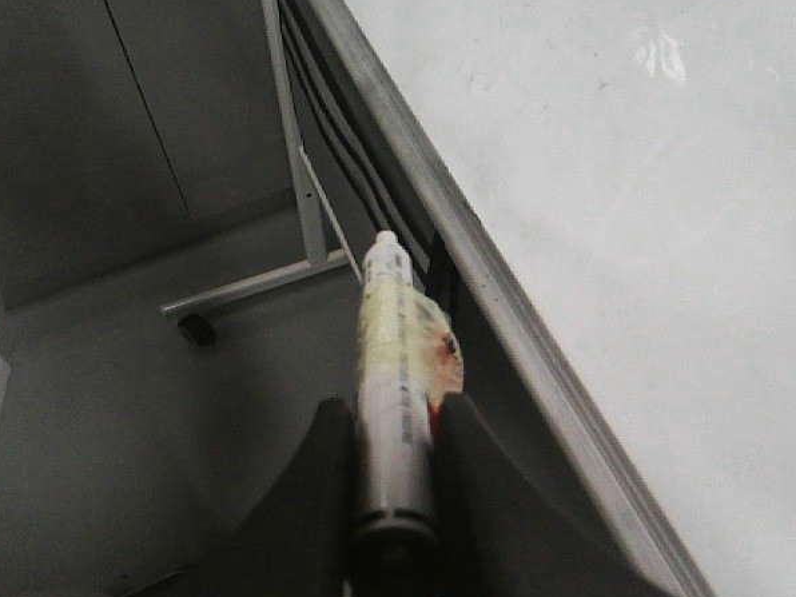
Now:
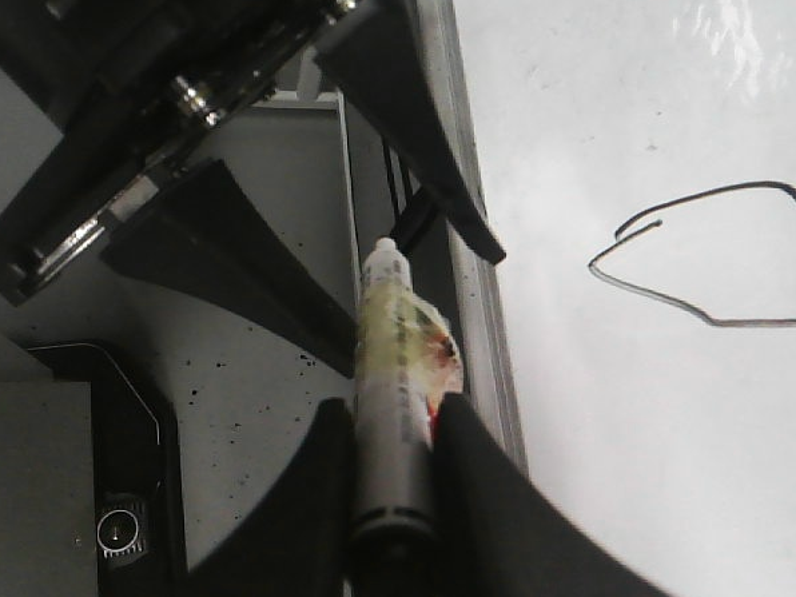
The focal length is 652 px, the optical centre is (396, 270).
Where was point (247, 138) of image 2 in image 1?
[277, 318]
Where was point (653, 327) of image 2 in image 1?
[680, 241]
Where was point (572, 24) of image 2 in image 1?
[489, 27]
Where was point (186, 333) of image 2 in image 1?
hidden
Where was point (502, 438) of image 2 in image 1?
[582, 427]
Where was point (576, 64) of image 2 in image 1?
[506, 56]
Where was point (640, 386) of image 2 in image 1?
[694, 304]
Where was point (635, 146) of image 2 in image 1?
[587, 92]
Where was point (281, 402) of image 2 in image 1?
hidden
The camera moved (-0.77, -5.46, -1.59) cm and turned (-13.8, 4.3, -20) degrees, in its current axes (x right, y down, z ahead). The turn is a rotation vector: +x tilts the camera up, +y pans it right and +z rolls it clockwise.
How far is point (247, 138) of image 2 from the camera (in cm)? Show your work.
In image 1: (277, 318)
Lens distortion: small
With the camera's turn undone = (277, 318) rotated by (13.8, -4.3, 20) degrees = (242, 108)
Parallax in y = 108 - 138 = -30 px
Pixels from centre = 108 - 270 = -162 px
Depth = (focal length * move down - pixels from centre * move ahead) / parallax = (652 * (-5.46) - (-162) * (-1.59)) / (-30) = (-3559.92 - 257.58) / (-30) = -3817.5 / (-30) = 127.2 cm
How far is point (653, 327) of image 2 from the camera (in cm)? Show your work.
In image 1: (680, 241)
Lens distortion: small
With the camera's turn undone = (680, 241) rotated by (13.8, -4.3, 20) degrees = (650, 177)
Parallax in y = 177 - 327 = -150 px
Pixels from centre = 177 - 270 = -93 px
Depth = (focal length * move down - pixels from centre * move ahead) / parallax = (652 * (-5.46) - (-93) * (-1.59)) / (-150) = (-3559.92 - 147.87) / (-150) = -3707.79 / (-150) = 24.7 cm
